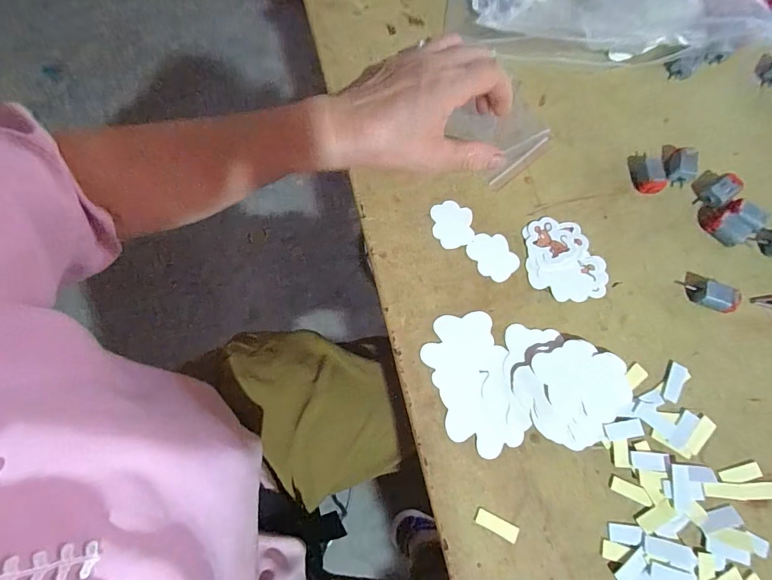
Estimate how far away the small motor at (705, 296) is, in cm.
31.6
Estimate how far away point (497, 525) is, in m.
0.272
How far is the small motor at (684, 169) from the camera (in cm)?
35.0
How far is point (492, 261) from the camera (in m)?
0.331
